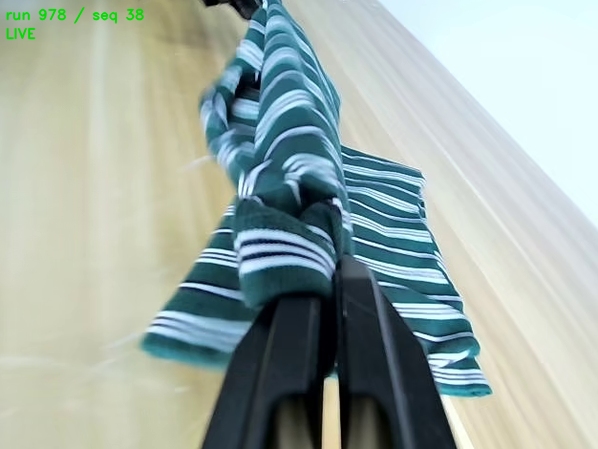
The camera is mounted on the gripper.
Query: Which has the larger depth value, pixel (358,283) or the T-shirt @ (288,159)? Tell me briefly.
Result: The T-shirt @ (288,159).
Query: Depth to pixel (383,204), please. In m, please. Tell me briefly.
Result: Estimated at 0.279 m.
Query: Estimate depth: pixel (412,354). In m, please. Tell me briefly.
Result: About 0.059 m from the camera.
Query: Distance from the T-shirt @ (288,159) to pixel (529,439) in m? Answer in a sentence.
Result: They're about 0.268 m apart.
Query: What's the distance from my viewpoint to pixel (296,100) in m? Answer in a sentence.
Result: I'd say 0.143 m.
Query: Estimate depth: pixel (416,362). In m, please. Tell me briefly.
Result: Around 0.058 m.
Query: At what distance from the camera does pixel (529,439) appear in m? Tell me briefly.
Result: Somewhere near 0.199 m.
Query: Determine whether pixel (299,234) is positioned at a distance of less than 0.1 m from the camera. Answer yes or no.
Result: Yes.
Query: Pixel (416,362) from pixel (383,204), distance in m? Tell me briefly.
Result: Roughly 0.233 m.
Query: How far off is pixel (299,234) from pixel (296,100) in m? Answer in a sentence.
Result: It comes to 0.092 m.
